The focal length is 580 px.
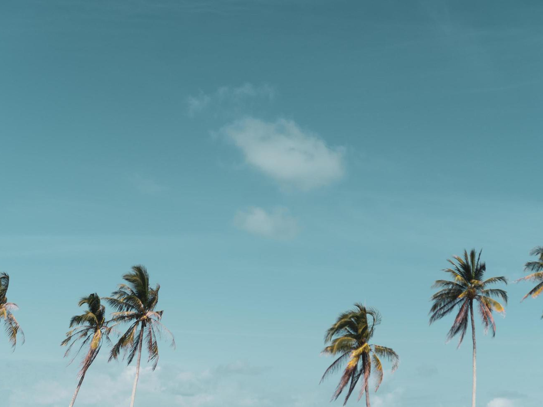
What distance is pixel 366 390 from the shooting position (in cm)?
5810

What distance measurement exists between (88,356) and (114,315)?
5.55 m

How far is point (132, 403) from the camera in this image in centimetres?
6191

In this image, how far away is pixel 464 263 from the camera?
2447 inches

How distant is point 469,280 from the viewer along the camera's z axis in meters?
61.8

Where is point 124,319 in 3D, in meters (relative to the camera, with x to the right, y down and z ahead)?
(-16.09, 12.72, 63.36)

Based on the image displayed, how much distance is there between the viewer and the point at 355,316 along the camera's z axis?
196 feet

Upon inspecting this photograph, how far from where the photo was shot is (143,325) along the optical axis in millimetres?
63213

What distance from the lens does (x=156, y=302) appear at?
64.4m

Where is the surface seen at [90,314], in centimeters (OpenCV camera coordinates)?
(-1987, 1220, 6376)

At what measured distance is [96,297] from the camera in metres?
64.8

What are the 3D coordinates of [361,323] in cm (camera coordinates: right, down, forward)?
(923, 1236, 5936)

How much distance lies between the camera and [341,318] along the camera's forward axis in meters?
60.2

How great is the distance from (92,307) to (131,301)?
4918mm
